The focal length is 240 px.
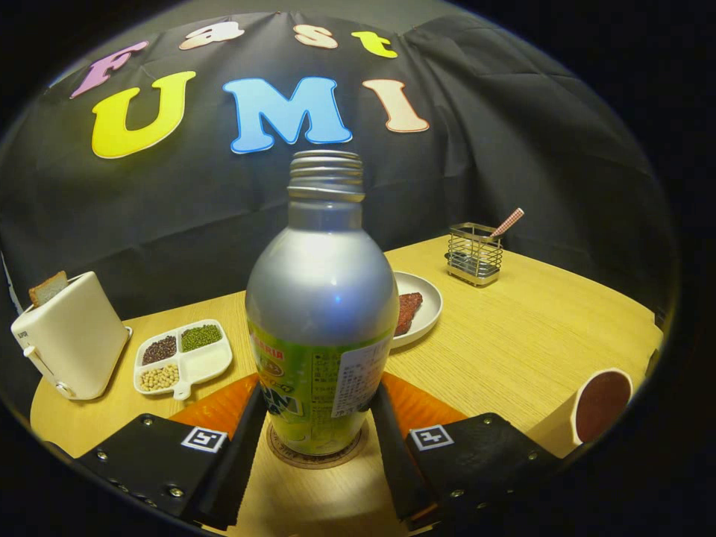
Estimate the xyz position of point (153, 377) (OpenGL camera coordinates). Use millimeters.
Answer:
(-252, -159, -196)

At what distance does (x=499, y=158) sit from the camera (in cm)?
74.4

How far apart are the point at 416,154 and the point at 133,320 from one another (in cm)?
99.6

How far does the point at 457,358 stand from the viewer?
0.26 m

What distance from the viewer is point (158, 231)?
406 mm

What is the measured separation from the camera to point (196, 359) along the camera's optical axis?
24.8 centimetres

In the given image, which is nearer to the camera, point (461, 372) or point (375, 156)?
point (461, 372)

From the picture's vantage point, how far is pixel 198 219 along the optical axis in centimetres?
45.8

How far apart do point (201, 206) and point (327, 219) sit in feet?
1.73

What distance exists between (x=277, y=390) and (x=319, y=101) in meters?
0.81

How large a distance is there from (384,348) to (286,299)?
46mm

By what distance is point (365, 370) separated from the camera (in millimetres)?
90

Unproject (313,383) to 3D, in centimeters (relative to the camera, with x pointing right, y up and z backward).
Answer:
(-1.6, -5.1, -8.3)

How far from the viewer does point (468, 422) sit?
0.07 metres

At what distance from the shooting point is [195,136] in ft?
1.33

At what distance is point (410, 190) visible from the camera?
2.617ft

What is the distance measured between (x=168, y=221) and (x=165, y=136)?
257 mm

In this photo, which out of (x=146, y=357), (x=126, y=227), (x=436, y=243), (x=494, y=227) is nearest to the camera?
(x=146, y=357)

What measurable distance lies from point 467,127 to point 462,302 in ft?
2.85

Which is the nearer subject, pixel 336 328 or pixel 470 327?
pixel 336 328

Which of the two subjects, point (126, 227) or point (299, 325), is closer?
point (299, 325)

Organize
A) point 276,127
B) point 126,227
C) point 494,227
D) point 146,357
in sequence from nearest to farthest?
1. point 146,357
2. point 126,227
3. point 276,127
4. point 494,227

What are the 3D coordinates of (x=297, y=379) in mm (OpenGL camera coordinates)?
(-22, -49, -83)
